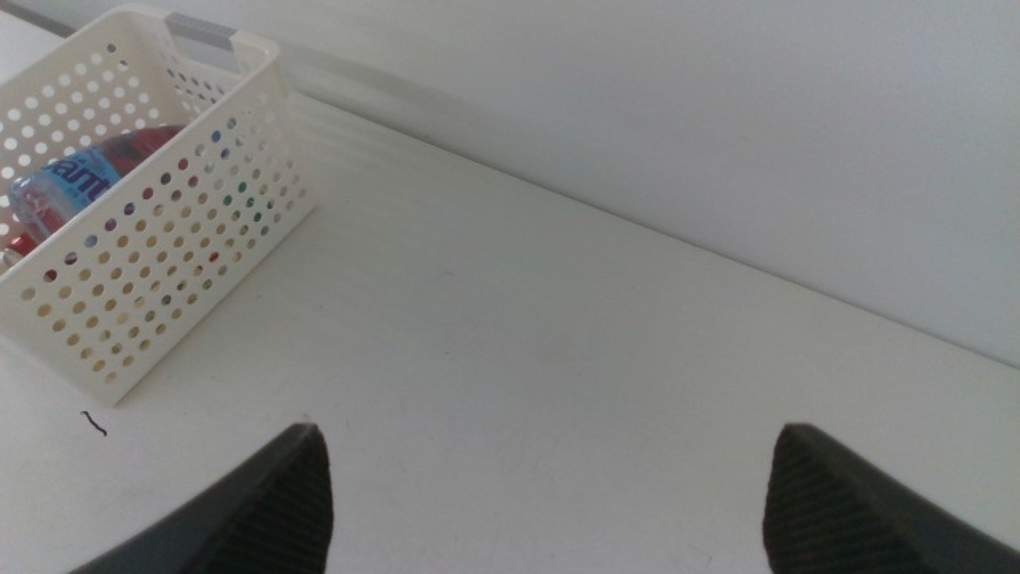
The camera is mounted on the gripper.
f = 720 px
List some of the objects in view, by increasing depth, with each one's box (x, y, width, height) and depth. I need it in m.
1. white perforated plastic basket: [0, 6, 312, 397]; 0.459 m
2. plastic soda bottle: [8, 126, 175, 118]; 0.499 m

